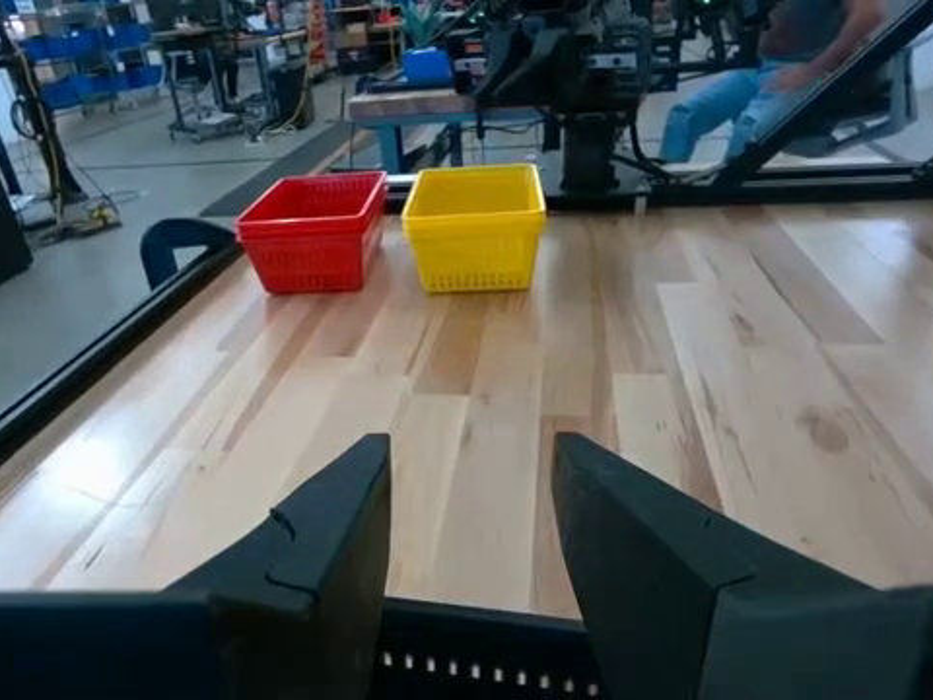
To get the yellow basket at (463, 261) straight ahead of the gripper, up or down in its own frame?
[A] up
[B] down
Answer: B
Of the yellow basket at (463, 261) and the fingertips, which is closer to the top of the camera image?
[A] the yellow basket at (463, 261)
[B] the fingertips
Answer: A
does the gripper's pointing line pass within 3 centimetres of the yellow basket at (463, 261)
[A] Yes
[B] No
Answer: B
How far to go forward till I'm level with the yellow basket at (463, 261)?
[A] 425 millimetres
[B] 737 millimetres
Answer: A
